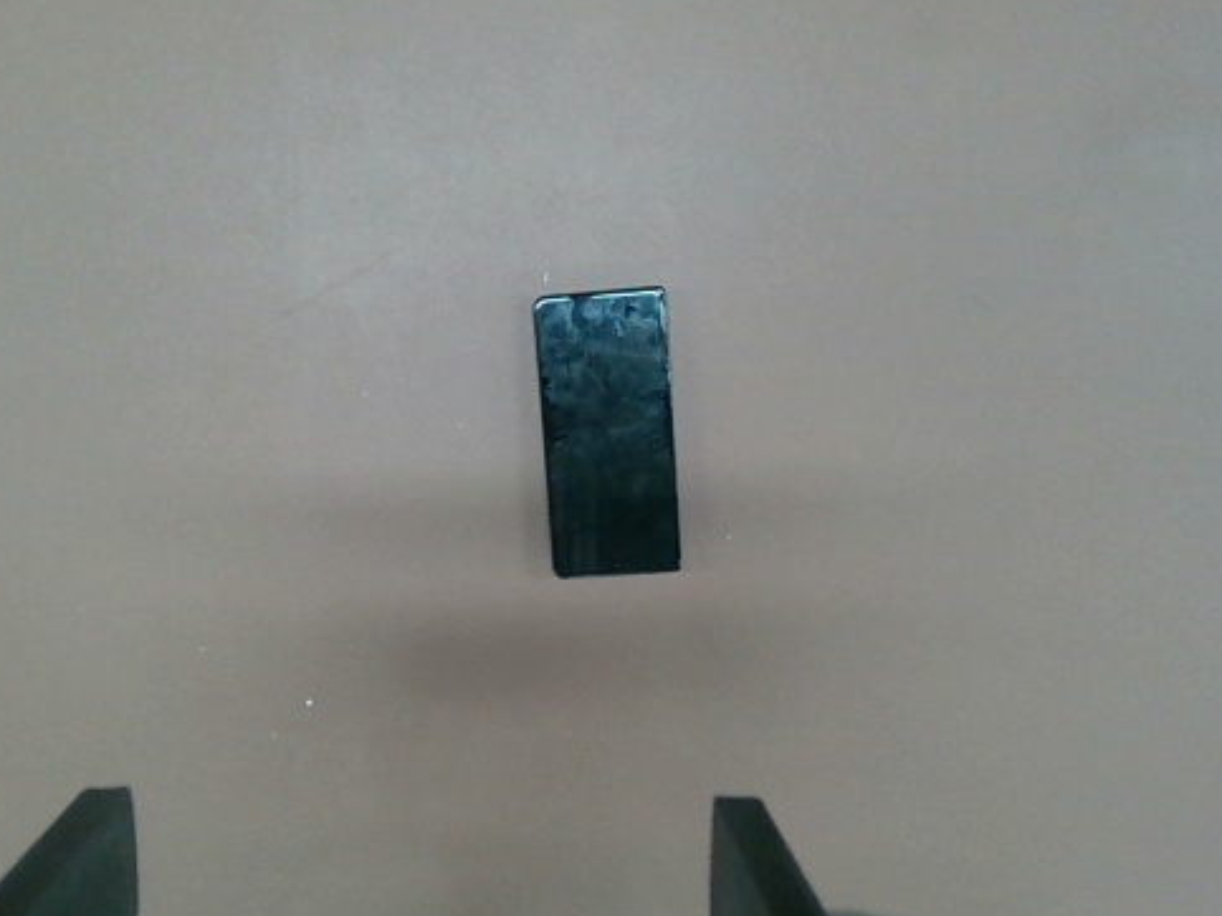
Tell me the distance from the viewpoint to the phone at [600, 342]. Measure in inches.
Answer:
The phone at [600, 342] sits about 20.9 inches away.
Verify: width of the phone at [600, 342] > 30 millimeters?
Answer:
yes
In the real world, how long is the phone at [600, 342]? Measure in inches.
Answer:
6.2 inches.
